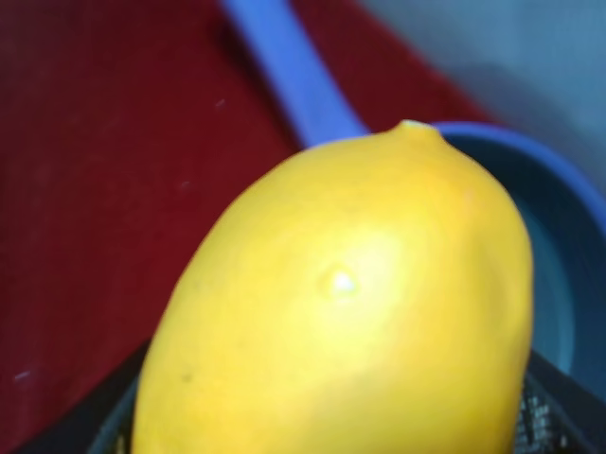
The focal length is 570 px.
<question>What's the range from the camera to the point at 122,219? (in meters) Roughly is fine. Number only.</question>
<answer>0.22</answer>
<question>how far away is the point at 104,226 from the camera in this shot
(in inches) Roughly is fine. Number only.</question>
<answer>8</answer>
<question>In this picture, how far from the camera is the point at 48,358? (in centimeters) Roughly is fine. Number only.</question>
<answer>20</answer>
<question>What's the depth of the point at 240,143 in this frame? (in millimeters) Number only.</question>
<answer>232</answer>
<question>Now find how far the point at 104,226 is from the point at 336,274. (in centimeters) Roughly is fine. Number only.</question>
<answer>16</answer>
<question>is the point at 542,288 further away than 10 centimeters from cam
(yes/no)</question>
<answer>yes</answer>
